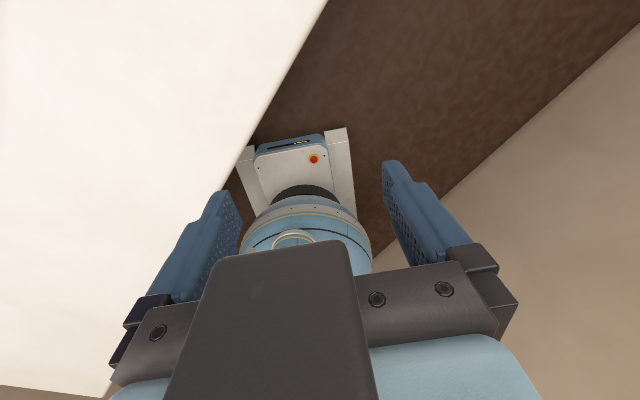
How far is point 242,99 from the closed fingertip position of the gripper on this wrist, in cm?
34.3

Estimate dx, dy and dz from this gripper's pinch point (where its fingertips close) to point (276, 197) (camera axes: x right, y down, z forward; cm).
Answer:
(-19.7, -0.8, 100.2)

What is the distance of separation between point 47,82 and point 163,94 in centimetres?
17.4

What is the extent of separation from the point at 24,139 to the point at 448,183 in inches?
64.60

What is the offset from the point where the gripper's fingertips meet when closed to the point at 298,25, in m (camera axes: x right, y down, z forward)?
(-0.025, -0.260, 0.215)

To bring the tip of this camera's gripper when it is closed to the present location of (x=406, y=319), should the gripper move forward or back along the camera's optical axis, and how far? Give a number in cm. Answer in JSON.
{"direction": "back", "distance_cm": 9.8}

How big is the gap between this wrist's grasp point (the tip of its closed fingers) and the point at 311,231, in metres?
0.653

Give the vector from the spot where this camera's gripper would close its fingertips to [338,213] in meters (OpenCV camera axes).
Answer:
(0.074, 0.052, 0.730)

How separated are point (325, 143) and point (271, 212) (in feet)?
1.359

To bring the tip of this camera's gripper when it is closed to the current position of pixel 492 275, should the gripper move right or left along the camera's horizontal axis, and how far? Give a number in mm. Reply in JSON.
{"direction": "right", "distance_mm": 61}

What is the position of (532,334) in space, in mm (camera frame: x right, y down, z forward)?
(762, 482, 885)

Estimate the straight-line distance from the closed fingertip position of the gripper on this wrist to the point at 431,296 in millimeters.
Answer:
105

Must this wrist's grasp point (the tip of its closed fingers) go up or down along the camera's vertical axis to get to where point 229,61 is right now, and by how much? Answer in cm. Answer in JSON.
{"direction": "up", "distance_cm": 21.8}

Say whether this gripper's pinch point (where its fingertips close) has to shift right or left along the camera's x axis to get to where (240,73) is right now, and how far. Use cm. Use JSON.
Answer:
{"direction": "left", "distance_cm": 12.3}

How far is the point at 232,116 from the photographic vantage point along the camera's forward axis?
0.442 metres

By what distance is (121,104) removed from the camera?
41.9cm

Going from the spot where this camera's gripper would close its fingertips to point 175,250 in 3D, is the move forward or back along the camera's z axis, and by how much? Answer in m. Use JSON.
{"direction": "back", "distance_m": 0.046}

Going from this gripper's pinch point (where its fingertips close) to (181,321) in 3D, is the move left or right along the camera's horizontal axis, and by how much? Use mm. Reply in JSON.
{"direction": "left", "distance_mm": 32}

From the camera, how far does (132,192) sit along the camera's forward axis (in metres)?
0.515

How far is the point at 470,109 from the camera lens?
1.218 m
